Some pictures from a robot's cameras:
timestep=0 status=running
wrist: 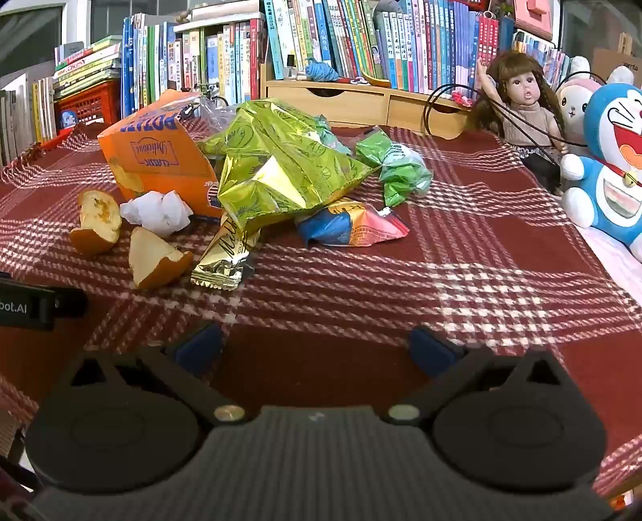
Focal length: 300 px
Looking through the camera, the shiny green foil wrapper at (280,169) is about 19.1 centimeters away.
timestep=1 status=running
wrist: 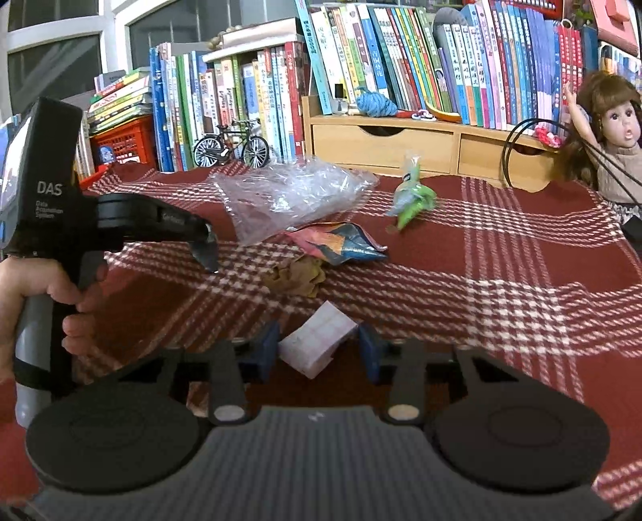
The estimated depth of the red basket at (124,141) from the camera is 56.7 centimeters.
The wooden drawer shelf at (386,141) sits 44.8 centimeters from the camera.
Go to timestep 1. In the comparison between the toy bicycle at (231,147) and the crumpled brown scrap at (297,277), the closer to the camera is the crumpled brown scrap.
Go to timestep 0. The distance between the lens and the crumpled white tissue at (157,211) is 20.0 centimeters.
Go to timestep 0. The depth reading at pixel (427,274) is 19.4 centimeters.
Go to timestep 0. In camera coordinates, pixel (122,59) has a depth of 46.9 centimeters.
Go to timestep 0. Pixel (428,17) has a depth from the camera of 43.2 centimeters.
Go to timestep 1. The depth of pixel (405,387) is 6.6 centimeters.
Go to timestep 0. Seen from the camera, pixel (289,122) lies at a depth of 22.6 centimeters.
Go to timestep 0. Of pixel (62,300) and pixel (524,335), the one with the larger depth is pixel (524,335).
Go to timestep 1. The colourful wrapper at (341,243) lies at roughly 21.6 centimeters from the camera.
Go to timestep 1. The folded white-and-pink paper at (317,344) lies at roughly 13.0 centimeters from the camera.
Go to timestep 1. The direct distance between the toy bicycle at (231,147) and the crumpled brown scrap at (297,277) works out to 43.8 centimeters.
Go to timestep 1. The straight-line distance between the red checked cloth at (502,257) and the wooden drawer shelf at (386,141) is 28.9 centimeters.
